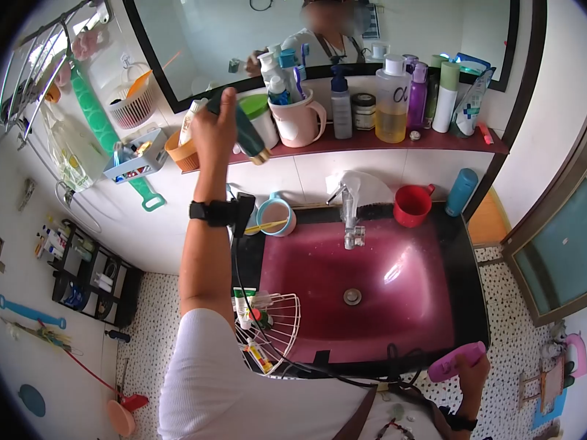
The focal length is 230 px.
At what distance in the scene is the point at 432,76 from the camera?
0.998ft

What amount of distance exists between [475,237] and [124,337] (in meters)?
2.857

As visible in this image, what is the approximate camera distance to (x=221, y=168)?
301 mm

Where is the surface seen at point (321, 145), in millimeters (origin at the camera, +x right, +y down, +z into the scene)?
(54, -150, 432)

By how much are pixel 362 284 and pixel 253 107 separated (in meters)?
0.593

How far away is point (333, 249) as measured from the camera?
686mm

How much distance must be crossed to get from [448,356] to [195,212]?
1.906ft

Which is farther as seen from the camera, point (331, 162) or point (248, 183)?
point (248, 183)

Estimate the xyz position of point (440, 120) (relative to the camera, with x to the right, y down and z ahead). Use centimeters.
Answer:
(31.0, -21.5, 37.1)

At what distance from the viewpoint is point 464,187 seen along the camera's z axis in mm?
479

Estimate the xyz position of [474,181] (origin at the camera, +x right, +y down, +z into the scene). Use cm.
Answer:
(49.1, -10.8, 46.4)

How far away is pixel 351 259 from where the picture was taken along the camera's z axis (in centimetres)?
67.9

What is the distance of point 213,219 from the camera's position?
0.307 m

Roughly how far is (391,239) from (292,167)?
36.4 centimetres

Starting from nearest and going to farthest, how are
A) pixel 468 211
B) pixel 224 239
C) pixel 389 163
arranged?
pixel 224 239, pixel 389 163, pixel 468 211

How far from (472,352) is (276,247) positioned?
0.600 meters

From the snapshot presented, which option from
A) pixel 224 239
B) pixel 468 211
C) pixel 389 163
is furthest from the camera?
pixel 468 211

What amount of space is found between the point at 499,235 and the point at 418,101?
1493mm

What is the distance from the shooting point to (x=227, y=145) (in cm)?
29.0

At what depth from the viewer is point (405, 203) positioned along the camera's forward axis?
641 mm

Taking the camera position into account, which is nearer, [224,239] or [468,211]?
[224,239]

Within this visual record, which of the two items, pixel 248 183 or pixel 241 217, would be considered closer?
pixel 241 217

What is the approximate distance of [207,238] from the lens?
297mm
